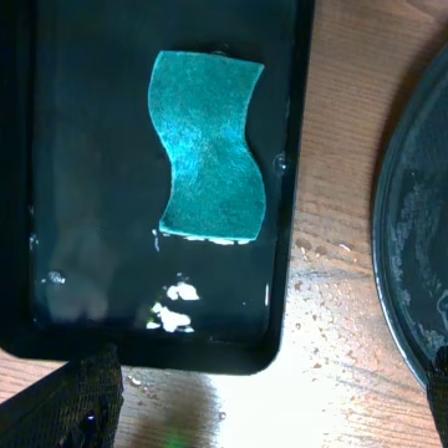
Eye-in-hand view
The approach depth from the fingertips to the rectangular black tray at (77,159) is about 0.20 m.
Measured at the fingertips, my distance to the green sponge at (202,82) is 0.20 m.
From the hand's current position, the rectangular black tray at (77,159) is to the left.
